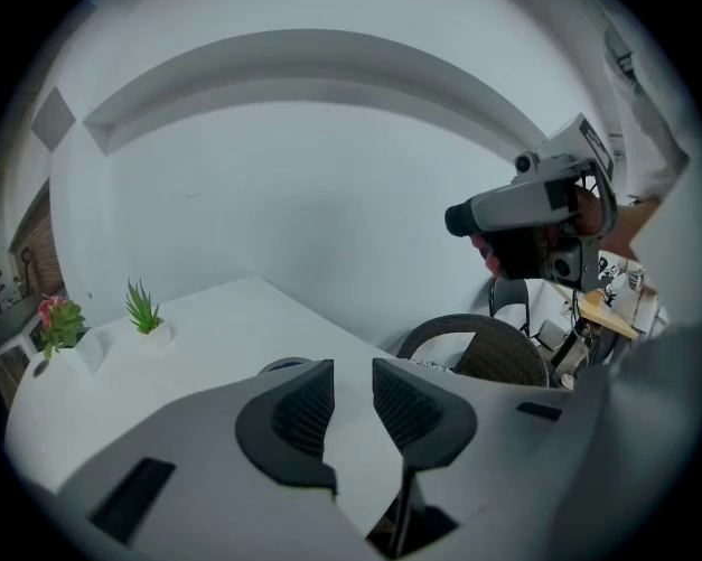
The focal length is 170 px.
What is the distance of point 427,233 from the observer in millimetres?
595

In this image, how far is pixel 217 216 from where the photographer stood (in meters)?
0.450

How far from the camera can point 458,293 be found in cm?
73.5

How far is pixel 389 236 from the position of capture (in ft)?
1.889

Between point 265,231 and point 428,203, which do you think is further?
point 428,203

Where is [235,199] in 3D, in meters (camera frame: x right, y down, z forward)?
(-0.362, -0.254, 0.443)

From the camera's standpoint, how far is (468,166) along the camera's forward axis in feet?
1.680

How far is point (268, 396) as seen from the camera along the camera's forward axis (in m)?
0.062

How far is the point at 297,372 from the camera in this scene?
0.300 feet

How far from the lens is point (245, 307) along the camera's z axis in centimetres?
36.8

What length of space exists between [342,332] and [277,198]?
0.437 m

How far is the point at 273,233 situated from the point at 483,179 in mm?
849

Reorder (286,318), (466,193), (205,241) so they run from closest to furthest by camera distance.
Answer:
(286,318) < (205,241) < (466,193)

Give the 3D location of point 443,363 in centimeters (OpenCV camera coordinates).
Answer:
(56.9, 51.0, 89.9)

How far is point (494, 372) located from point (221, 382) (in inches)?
31.95

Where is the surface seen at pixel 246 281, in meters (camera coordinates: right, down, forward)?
(-0.333, 0.004, 0.493)

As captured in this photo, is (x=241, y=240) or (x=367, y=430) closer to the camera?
(x=367, y=430)

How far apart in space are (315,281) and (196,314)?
0.373 meters

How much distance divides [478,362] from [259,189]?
99.6 cm

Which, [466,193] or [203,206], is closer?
[203,206]

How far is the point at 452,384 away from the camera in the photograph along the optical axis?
0.212 feet

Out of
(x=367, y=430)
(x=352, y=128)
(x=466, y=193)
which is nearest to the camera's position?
(x=367, y=430)

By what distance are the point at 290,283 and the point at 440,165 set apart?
2.276 feet
